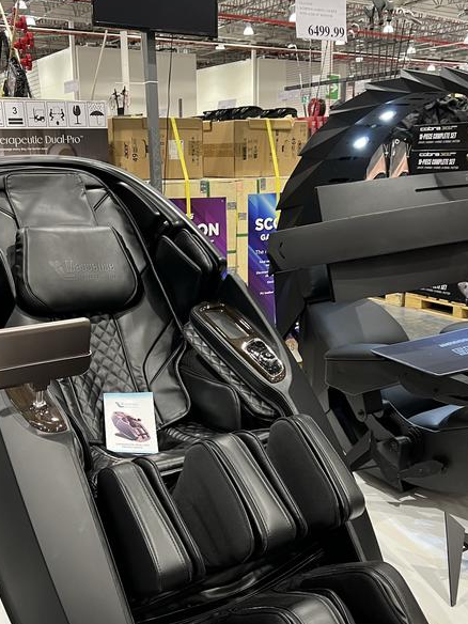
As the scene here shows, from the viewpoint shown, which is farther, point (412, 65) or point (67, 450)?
point (412, 65)

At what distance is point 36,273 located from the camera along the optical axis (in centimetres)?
220

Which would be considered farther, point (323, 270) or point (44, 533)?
point (323, 270)

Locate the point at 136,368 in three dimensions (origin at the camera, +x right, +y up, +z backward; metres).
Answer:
(-0.35, -0.20, -2.39)

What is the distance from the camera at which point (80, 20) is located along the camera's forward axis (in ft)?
49.3

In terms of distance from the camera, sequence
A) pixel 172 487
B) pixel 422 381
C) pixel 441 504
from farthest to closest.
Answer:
pixel 441 504
pixel 422 381
pixel 172 487

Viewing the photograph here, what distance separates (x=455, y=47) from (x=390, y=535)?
1796 centimetres

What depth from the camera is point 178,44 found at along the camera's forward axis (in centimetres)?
1564

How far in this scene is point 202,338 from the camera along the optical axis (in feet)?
7.66

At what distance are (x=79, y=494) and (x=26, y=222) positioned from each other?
3.96 feet

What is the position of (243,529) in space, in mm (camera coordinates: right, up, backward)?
(21, -506, -1551)

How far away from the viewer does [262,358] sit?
7.00 feet

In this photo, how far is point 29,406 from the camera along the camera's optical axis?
164 centimetres

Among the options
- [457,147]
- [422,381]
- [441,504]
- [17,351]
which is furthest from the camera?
[457,147]

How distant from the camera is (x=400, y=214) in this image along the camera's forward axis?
231 centimetres

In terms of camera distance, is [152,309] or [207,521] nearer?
[207,521]

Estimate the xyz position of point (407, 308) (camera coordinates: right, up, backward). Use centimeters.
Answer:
(174, 3, -676)

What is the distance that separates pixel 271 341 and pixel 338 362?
343 millimetres

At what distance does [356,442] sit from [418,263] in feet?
2.99

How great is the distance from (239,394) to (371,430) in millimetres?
816

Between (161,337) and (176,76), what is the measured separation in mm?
12033

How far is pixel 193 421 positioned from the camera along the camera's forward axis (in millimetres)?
2353

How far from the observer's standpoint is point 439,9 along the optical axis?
1624 centimetres
